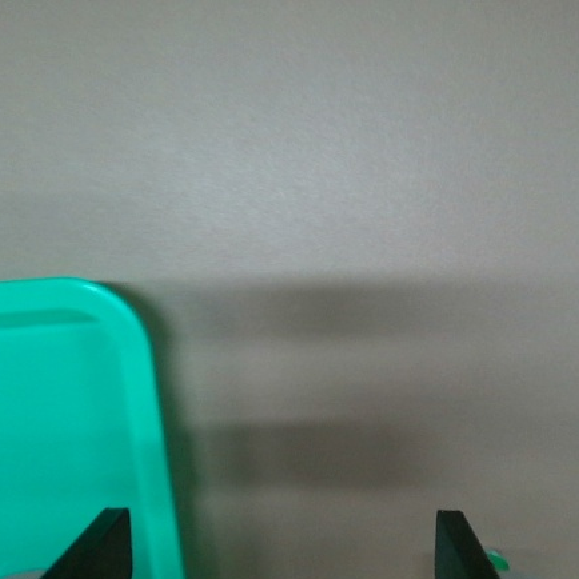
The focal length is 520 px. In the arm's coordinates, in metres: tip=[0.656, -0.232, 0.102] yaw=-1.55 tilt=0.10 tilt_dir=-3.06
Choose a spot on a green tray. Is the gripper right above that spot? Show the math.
Green tray: at (24, 426)
Going straight down, the gripper lands at: (296, 403)
Offset right in the picture ≈ -0.146 m
Offset up in the picture ≈ -0.010 m
Picture right, in the arm's axes = (cos(yaw), sin(yaw)) = (cos(-1.55), sin(-1.55)) = (0.021, -1.000)
Picture up, in the arm's axes = (-sin(yaw), cos(yaw)) = (1.000, 0.021)
Move = offset right × picture right + offset up × picture up = -0.146 × (0.021, -1.000) + (-0.010) × (1.000, 0.021) = (-0.013, 0.146) m
Target = tip + move = (0.656, -0.232) + (-0.013, 0.146) = (0.643, -0.086) m
Length of the move = √((-0.013)² + 0.146²) = 0.147 m
Lined up (within 0.02 m)? 0.147 ≥ 0.02, so no
